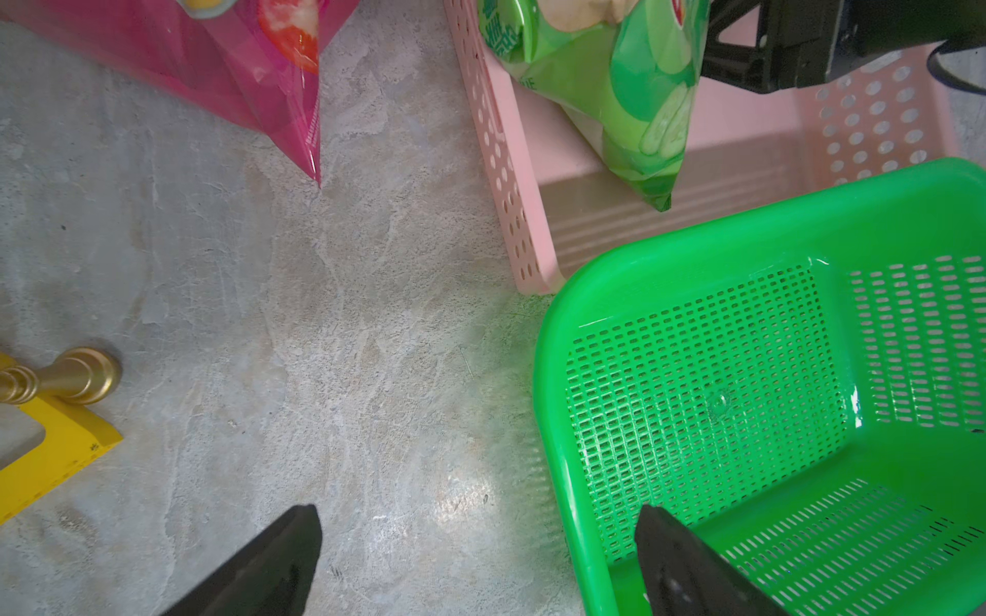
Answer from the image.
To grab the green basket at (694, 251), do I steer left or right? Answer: right
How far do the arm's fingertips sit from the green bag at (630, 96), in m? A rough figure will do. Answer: approx. 0.19 m
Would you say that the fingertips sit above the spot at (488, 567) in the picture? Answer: yes
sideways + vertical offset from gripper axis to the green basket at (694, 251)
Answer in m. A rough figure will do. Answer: 0.11 m right and 0.04 m up
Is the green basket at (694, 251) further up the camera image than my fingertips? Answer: yes
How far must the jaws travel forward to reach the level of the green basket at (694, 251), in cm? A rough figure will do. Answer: approx. 11 cm
